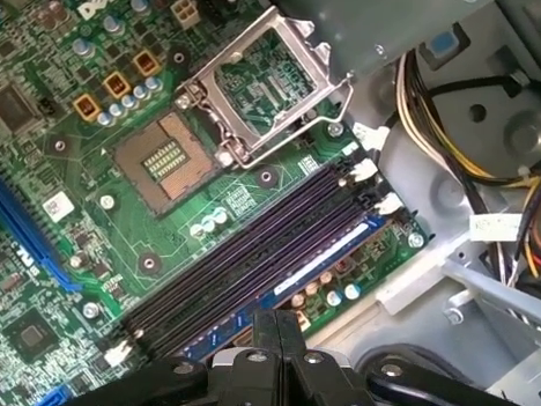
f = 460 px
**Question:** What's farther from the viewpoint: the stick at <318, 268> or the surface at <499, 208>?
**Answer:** the surface at <499, 208>

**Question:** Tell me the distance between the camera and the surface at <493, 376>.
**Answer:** approximately 26.5 cm

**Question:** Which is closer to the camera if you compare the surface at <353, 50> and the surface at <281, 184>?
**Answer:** the surface at <353, 50>

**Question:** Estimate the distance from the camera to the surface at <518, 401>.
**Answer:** approximately 21.2 cm

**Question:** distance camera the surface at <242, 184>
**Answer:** approximately 23.4 cm

